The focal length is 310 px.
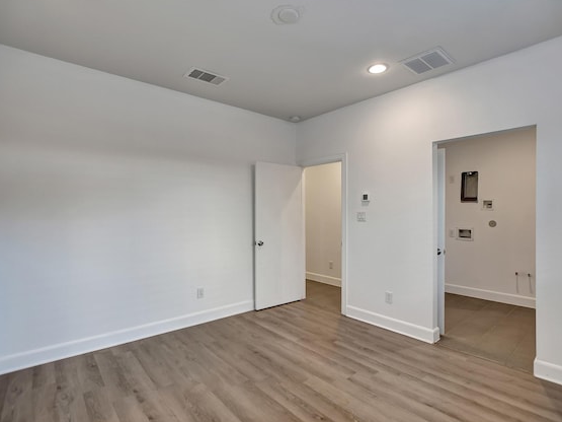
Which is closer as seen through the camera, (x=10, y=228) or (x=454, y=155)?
(x=10, y=228)

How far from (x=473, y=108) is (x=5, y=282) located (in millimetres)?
4381

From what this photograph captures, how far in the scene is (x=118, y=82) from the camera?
10.4 ft

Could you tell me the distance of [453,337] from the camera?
3220mm

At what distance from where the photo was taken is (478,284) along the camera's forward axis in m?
4.59

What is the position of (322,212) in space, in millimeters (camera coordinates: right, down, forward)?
(800, 28, 5839)

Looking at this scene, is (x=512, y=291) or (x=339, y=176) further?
(x=339, y=176)

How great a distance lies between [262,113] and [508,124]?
285cm

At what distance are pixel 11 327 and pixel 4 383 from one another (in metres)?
0.43

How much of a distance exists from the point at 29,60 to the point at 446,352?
4.62 metres

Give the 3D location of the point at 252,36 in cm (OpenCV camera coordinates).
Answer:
(-22, -137, 240)

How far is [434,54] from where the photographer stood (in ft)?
8.63

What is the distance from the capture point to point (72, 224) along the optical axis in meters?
2.89

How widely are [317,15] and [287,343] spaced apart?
290 cm

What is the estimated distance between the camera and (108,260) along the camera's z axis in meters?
3.10

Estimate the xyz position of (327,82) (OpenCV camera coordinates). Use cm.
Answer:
(50, -136, 324)

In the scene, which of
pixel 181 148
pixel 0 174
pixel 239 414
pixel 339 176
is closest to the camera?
pixel 239 414

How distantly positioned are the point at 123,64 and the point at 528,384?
4.37 meters

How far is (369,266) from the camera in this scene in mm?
3699

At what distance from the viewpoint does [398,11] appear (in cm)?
208

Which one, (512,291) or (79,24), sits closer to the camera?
(79,24)

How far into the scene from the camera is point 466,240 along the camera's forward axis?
4735 mm

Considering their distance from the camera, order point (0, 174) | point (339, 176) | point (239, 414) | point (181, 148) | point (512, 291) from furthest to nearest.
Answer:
point (339, 176) > point (512, 291) > point (181, 148) > point (0, 174) > point (239, 414)
